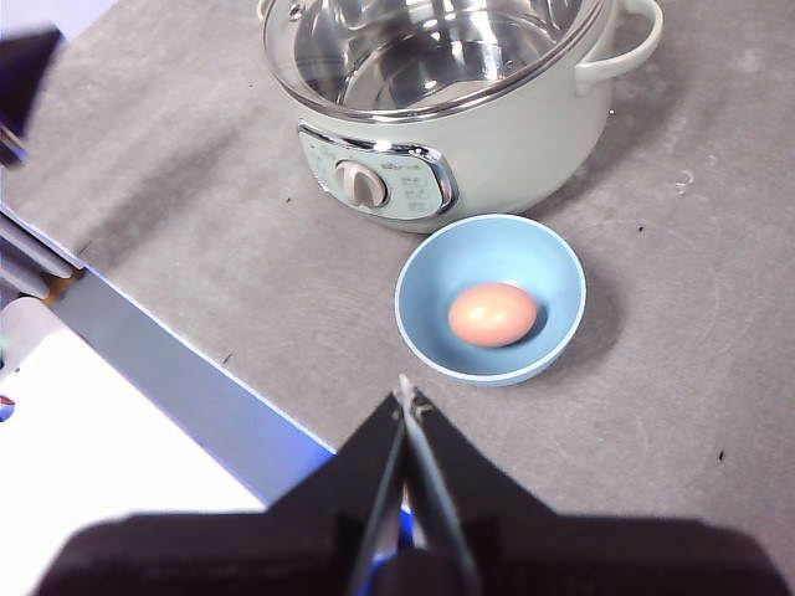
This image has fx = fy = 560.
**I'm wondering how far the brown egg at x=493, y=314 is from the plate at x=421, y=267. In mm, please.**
Close to 59 mm.

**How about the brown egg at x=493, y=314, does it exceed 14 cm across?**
no

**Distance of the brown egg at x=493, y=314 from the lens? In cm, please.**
It's 36.5 cm away.

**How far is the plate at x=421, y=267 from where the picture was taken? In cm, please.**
Depth: 38.2 cm.

